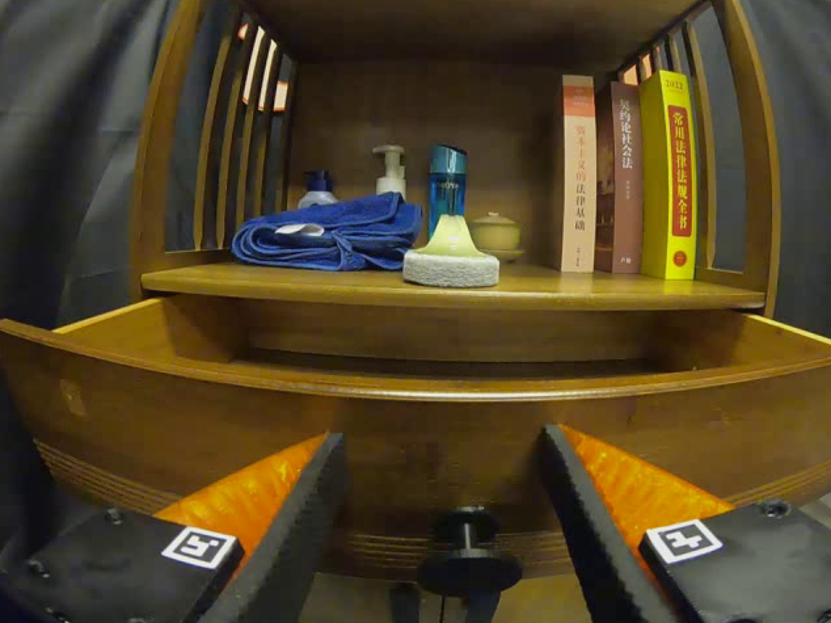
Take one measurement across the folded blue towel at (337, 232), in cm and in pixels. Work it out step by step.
True size ≈ 19.7 cm
Endpoints: (236, 235), (417, 230)
Size in the image = sqrt((417 - 236)^2 + (235 - 230)^2) = 181 px
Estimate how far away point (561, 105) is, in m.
0.509
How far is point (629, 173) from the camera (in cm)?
49.7
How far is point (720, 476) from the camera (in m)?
0.158
